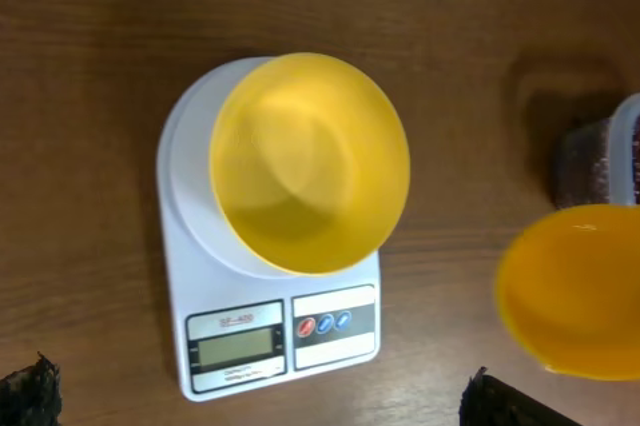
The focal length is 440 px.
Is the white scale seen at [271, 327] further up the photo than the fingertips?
yes
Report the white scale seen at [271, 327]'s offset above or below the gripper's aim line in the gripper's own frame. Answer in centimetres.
11.3 down
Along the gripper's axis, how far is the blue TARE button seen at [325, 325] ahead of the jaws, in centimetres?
18.4
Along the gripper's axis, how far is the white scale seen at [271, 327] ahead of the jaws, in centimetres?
17.1
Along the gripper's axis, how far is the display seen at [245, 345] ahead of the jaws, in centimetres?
16.2
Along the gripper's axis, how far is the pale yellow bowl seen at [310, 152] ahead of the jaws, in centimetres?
20.7
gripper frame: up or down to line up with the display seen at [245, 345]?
down
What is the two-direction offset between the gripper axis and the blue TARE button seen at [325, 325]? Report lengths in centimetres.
4.2 to the right, 12.0 down
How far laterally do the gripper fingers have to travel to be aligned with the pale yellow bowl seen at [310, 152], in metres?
0.028 to the right
